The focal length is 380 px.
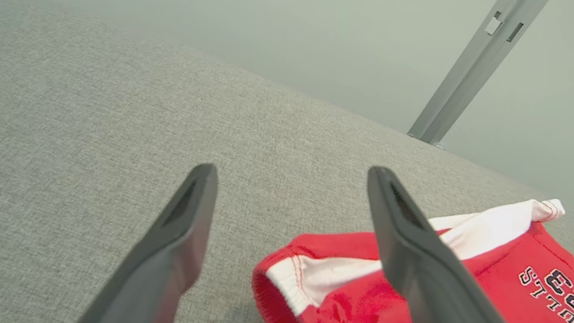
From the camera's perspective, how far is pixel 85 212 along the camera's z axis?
0.202 m

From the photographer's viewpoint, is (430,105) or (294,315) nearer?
(294,315)

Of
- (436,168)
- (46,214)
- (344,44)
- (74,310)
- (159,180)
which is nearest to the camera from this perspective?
(74,310)

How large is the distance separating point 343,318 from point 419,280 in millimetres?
106

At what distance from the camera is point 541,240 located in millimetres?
333

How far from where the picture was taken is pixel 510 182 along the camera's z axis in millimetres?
465

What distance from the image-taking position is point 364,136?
1.304 ft

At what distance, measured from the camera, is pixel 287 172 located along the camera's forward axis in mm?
290

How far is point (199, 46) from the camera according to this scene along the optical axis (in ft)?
2.330

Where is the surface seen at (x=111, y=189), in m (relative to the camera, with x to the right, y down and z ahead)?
(-0.103, 0.016, 0.219)

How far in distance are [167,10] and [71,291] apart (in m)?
0.622

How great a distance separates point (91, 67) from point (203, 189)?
0.268m

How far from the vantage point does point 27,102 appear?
24.9 centimetres

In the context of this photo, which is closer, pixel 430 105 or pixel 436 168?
pixel 436 168

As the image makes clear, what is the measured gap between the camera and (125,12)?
2.254 ft

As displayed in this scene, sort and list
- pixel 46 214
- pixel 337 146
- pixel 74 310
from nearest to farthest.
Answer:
pixel 74 310 < pixel 46 214 < pixel 337 146

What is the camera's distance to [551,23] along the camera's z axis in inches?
24.80

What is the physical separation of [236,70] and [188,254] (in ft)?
1.178

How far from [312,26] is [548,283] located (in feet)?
1.736

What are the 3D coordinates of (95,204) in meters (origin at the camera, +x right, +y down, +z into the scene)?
(-0.107, 0.024, 0.208)

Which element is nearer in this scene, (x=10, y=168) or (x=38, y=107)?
(x=10, y=168)

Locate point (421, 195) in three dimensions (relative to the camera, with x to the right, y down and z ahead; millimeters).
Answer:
(118, 29, 336)

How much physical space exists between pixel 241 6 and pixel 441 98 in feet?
1.337
